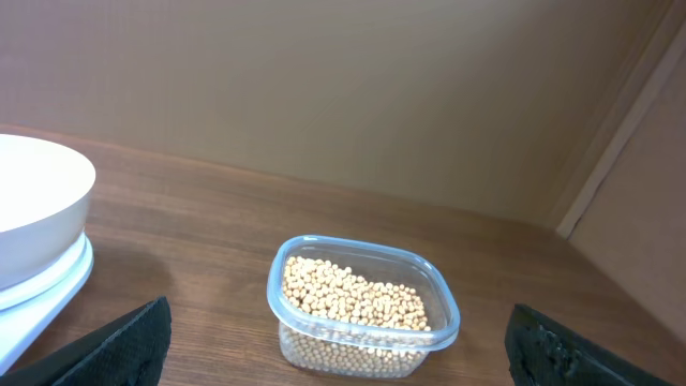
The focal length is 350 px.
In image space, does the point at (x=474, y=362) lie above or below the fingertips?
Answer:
Below.
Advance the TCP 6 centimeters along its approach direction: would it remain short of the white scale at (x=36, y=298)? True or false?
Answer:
True.
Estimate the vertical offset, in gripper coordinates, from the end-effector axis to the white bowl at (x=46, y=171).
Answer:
Down by 4.5 centimeters.
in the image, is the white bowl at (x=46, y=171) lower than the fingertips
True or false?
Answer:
False.
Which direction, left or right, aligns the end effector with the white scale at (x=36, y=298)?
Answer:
Left.
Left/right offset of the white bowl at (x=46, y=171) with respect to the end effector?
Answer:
Left by 27.6 centimeters.
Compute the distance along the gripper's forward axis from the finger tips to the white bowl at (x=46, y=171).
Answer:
22.8 centimeters.
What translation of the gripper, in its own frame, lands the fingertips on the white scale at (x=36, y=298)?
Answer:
Left by 23.0 centimeters, then down by 11.0 centimeters, then forward by 13.0 centimeters.
